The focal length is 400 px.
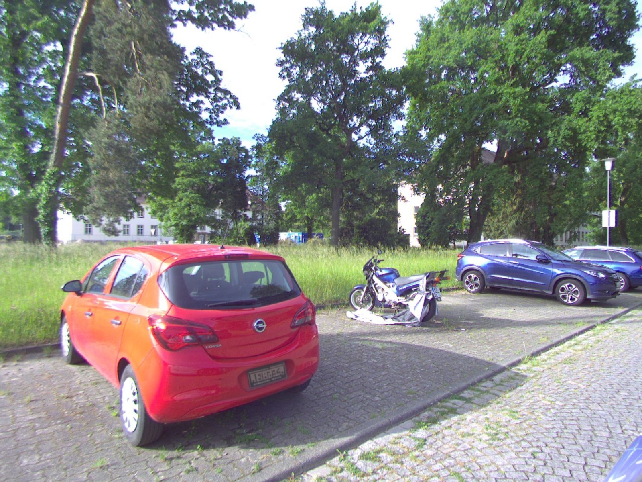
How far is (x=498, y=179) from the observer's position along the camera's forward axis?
90.8 ft

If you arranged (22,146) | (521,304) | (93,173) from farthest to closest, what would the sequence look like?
(22,146)
(93,173)
(521,304)

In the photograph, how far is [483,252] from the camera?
11610mm

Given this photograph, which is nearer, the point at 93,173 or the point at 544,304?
the point at 544,304

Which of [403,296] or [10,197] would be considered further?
[10,197]

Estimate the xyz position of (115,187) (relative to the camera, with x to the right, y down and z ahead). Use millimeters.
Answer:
(-10096, -2550, 19938)

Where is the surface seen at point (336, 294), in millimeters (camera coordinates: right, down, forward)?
(383, 1205, 9359)

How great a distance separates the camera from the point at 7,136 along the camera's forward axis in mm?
22510

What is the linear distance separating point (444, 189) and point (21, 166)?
2938 centimetres

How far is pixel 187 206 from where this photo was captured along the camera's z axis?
5122cm

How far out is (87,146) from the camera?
22013mm

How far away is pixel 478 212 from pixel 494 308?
1018 inches

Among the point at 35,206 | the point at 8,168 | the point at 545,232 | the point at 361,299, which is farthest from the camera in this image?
the point at 545,232

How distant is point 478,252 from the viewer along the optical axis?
1177cm

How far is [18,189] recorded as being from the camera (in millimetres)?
23467

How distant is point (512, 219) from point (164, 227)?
141ft

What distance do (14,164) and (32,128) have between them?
2.86 m

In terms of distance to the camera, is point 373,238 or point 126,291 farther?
point 373,238

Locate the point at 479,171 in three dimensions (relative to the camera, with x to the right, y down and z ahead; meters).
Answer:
(12.33, -5.22, 30.52)

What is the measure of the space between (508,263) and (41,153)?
1055 inches

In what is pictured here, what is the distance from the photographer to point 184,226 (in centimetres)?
5027

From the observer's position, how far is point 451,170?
3497cm

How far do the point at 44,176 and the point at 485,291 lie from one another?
71.8 ft
